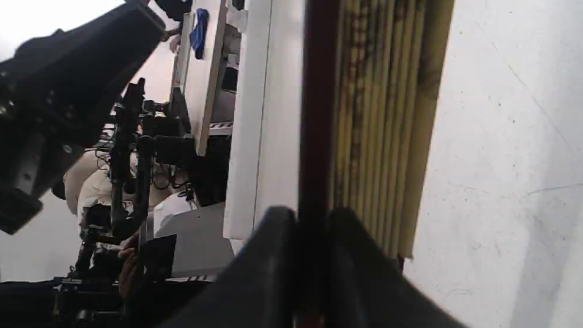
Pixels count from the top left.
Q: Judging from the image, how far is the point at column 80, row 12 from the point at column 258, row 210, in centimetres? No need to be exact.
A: 386 cm
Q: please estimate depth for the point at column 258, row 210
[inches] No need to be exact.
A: 29 in
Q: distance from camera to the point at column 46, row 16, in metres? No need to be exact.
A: 4.02 m
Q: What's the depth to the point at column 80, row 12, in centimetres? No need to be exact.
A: 406 cm
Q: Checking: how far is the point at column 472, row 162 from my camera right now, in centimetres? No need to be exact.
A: 27 cm
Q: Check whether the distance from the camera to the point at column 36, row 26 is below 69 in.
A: Nope
